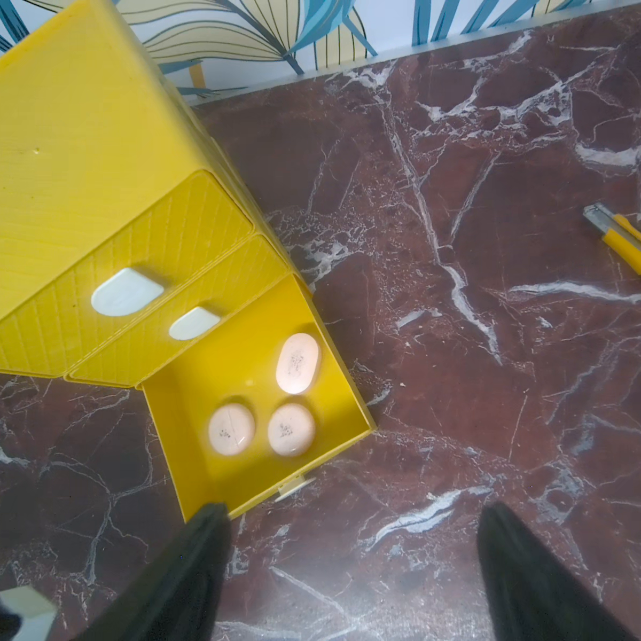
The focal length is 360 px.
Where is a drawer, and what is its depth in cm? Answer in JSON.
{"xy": [179, 236], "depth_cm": 23.9}
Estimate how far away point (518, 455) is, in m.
0.338
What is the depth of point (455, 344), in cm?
37.6
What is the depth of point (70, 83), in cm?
25.6
